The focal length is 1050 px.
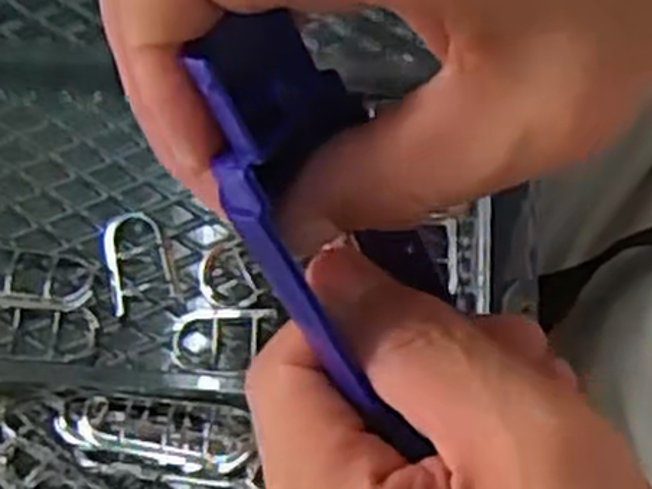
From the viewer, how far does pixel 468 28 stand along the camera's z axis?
0.190 m

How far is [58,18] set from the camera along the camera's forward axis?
1.206ft

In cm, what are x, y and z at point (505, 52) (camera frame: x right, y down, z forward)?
(3.2, -3.5, 19.3)

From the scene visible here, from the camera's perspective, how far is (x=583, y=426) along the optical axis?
205mm

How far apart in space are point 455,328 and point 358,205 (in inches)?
1.29

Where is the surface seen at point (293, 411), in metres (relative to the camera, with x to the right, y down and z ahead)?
(-0.007, 0.036, 0.222)

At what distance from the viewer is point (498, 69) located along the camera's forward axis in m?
0.195

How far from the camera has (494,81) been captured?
0.196 m

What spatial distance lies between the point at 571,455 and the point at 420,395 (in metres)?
0.032

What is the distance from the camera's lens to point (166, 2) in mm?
188

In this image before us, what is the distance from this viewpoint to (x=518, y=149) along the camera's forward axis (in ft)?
0.660

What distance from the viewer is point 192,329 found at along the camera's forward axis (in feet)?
1.105

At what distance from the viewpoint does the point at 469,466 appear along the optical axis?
21.0 centimetres

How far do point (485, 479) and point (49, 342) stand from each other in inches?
6.98

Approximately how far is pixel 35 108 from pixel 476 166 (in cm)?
20.2

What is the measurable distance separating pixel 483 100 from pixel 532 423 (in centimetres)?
6.3

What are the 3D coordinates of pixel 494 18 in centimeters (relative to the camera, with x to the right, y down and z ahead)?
(3.0, -4.0, 18.8)
